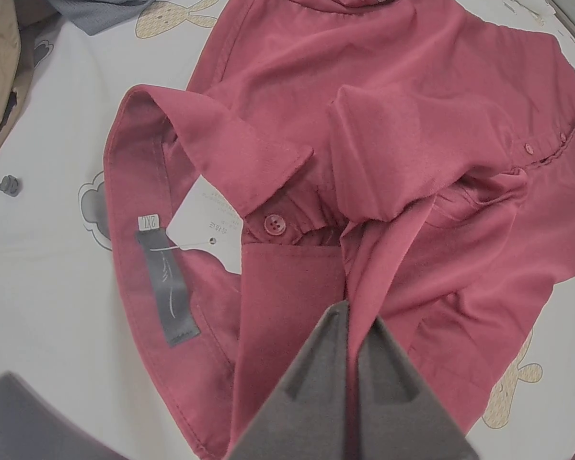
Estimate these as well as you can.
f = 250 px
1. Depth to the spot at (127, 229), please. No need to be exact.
4 inches
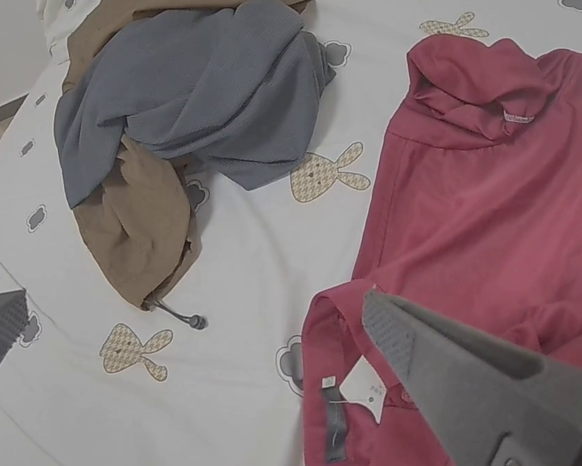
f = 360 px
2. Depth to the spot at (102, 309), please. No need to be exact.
14 inches
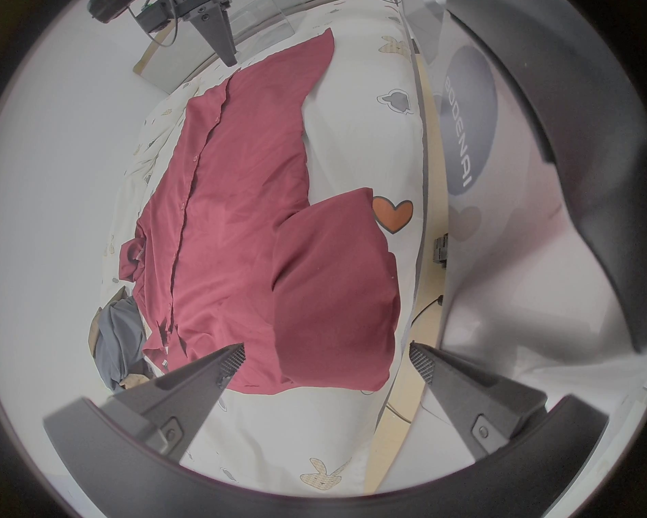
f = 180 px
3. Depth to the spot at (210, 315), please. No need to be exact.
7 inches
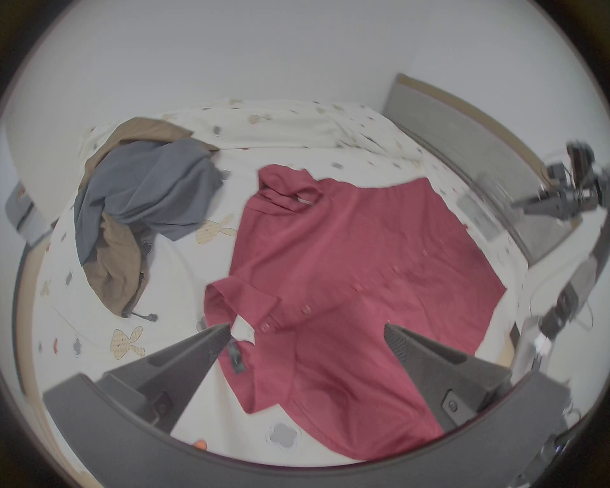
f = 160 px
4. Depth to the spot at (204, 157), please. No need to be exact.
11 inches
